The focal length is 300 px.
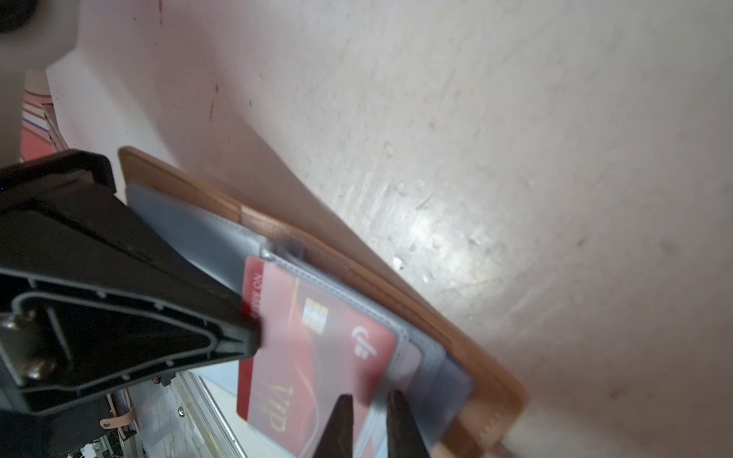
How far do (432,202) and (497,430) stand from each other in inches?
2.34

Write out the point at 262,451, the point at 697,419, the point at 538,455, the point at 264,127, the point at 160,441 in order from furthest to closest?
the point at 160,441
the point at 262,451
the point at 264,127
the point at 538,455
the point at 697,419

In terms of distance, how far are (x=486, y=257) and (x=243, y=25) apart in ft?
0.344

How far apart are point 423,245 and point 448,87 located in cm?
3.6

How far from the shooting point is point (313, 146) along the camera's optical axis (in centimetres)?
9.7

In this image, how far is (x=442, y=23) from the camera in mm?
64

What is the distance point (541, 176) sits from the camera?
0.059 m

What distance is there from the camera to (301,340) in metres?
0.104

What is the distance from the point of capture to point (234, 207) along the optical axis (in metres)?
0.109

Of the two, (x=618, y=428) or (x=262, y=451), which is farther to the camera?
(x=262, y=451)

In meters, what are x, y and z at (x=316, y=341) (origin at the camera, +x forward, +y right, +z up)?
(0.101, -0.017, -0.035)

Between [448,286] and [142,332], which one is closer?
[448,286]

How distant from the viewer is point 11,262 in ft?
0.275

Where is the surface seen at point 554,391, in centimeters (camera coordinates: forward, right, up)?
(6.9, 4.4, -3.6)

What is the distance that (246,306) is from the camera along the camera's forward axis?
0.111 metres

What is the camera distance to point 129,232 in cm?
11.0

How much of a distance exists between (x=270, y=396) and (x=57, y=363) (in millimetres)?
73

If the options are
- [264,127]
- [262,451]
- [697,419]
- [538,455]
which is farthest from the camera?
[262,451]

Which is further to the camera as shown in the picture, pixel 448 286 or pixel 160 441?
pixel 160 441

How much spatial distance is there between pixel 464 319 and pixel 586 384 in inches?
1.11

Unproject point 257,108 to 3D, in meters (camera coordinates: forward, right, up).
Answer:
(0.111, -0.039, 0.041)

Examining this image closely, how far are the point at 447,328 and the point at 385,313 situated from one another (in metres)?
0.018

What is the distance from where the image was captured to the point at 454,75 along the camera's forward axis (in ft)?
0.211
